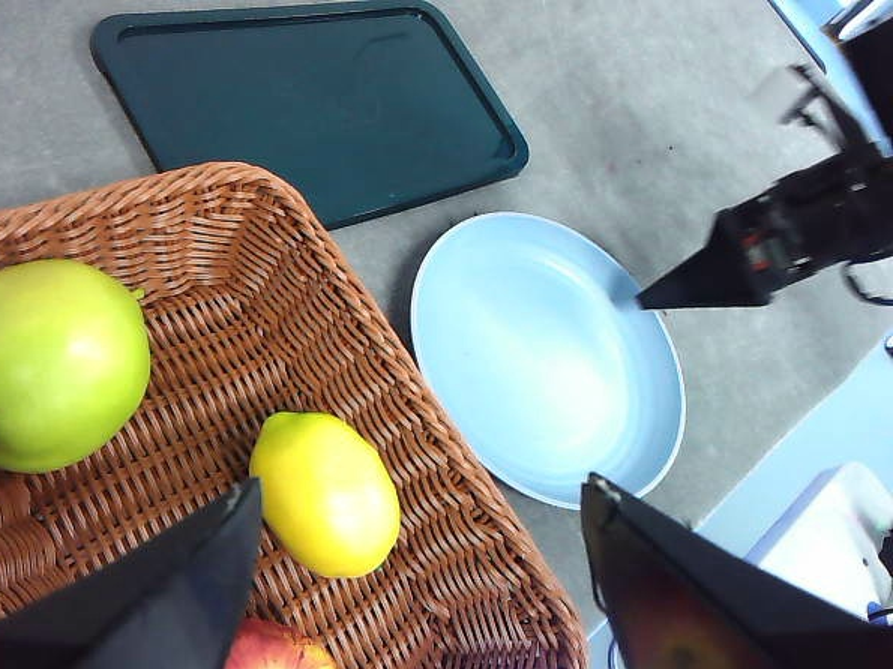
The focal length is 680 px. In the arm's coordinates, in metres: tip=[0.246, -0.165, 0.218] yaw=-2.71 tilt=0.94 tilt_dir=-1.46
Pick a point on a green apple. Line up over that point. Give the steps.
Green apple: pixel (41, 351)
Where the gripper would land: (269, 615)
Offset right in the picture ≈ -0.092 m
Offset up in the picture ≈ 0.080 m
Picture right, in the arm's axes = (cos(yaw), sin(yaw)) = (cos(-2.71), sin(-2.71)) = (-0.908, -0.418)
Picture up, in the arm's axes = (-sin(yaw), cos(yaw)) = (0.418, -0.908)
Move = offset right × picture right + offset up × picture up = -0.092 × (-0.908, -0.418) + 0.080 × (0.418, -0.908) = (0.117, -0.034) m
Target = tip + move = (0.246, -0.165) + (0.117, -0.034) = (0.363, -0.199) m
Distance to move = √(0.117² + (-0.034)²) = 0.122 m
Lined up before the move (within 0.02 m)? 0.122 ≥ 0.02, so no
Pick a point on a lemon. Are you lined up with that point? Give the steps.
Lemon: pixel (330, 503)
Where the gripper would land: (269, 615)
Offset right in the picture ≈ 0.020 m
Offset up in the picture ≈ 0.045 m
Picture right, in the arm's axes = (cos(yaw), sin(yaw)) = (cos(-2.71), sin(-2.71)) = (-0.908, -0.418)
Picture up, in the arm's axes = (-sin(yaw), cos(yaw)) = (0.418, -0.908)
Move = offset right × picture right + offset up × picture up = 0.020 × (-0.908, -0.418) + 0.045 × (0.418, -0.908) = (0.001, -0.049) m
Target = tip + move = (0.246, -0.165) + (0.001, -0.049) = (0.247, -0.214) m
Distance to move = √(0.001² + (-0.049)²) = 0.049 m
Lined up (within 0.02 m)? 0.049 ≥ 0.02, so no
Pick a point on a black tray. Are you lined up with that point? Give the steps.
Black tray: pixel (360, 101)
Where the gripper would land: (269, 615)
Offset right in the picture ≈ 0.037 m
Offset up in the picture ≈ 0.346 m
Picture right, in the arm's axes = (cos(yaw), sin(yaw)) = (cos(-2.71), sin(-2.71)) = (-0.908, -0.418)
Picture up, in the arm's axes = (-sin(yaw), cos(yaw)) = (0.418, -0.908)
Move = offset right × picture right + offset up × picture up = 0.037 × (-0.908, -0.418) + 0.346 × (0.418, -0.908) = (0.111, -0.330) m
Target = tip + move = (0.246, -0.165) + (0.111, -0.330) = (0.357, -0.495) m
Distance to move = √(0.111² + (-0.330)²) = 0.348 m
Lined up (within 0.02 m)? 0.348 ≥ 0.02, so no
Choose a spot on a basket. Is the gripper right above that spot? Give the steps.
Basket: pixel (464, 629)
Where the gripper would land: (269, 615)
Offset right in the picture ≈ 0.102 m
Offset up in the picture ≈ 0.007 m (as if seen from straight overhead; perspective puts the point's pixel below the landing spot)
Picture right, in the arm's axes = (cos(yaw), sin(yaw)) = (cos(-2.71), sin(-2.71)) = (-0.908, -0.418)
Picture up, in the arm's axes = (-sin(yaw), cos(yaw)) = (0.418, -0.908)
Move = offset right × picture right + offset up × picture up = 0.102 × (-0.908, -0.418) + 0.007 × (0.418, -0.908) = (-0.090, -0.049) m
Target = tip + move = (0.246, -0.165) + (-0.090, -0.049) = (0.156, -0.214) m
Distance to move = √((-0.090)² + (-0.049)²) = 0.102 m
Lined up (within 0.02 m)? 0.102 ≥ 0.02, so no
